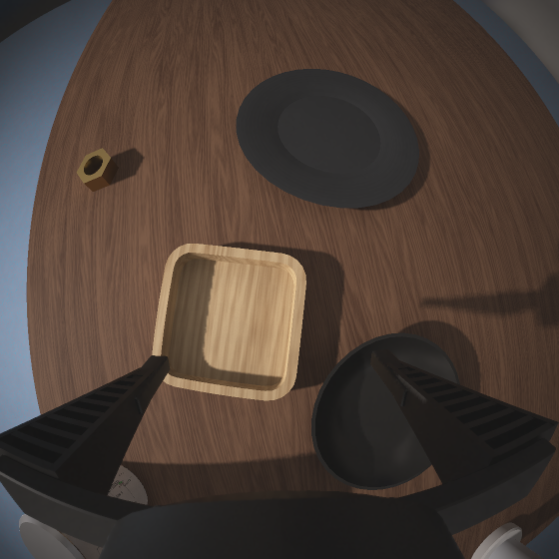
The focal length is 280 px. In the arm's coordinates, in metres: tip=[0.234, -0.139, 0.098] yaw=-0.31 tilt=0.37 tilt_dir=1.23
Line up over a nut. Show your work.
Nut: at (93, 165)
Going straight down, the gripper lands at: (267, 348)
Gap right in the picture ≈ -0.190 m
Gap up in the picture ≈ 0.186 m
Picture right, in the arm's axes = (cos(yaw), sin(yaw)) = (cos(-0.31), sin(-0.31)) = (0.952, -0.305)
Picture up, in the arm's axes = (-sin(yaw), cos(yaw)) = (0.305, 0.952)
Move = gap right · picture right + gap up · picture up = -0.190 · (0.952, -0.305) + 0.186 · (0.305, 0.952) = (-0.124, 0.235) m
Goal = tip + move = (0.234, -0.139) + (-0.124, 0.235) = (0.110, 0.096) m
Length of the move = √((-0.124)² + 0.235²) = 0.266 m
Already lined up (within 0.02 m)? 0.266 ≥ 0.02, so no
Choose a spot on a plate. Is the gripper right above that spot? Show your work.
Plate: at (327, 138)
Going straight down, the gripper lands at: (267, 348)
Gap right in the picture ≈ 0.065 m
Gap up in the picture ≈ 0.206 m
Picture right, in the arm's axes = (cos(yaw), sin(yaw)) = (cos(-0.31), sin(-0.31)) = (0.952, -0.305)
Picture up, in the arm's axes = (-sin(yaw), cos(yaw)) = (0.305, 0.952)
Move = gap right · picture right + gap up · picture up = 0.065 · (0.952, -0.305) + 0.206 · (0.305, 0.952) = (0.125, 0.176) m
Goal = tip + move = (0.234, -0.139) + (0.125, 0.176) = (0.359, 0.037) m
Length of the move = √(0.125² + 0.176²) = 0.216 m
Lined up (within 0.02 m)? 0.216 ≥ 0.02, so no
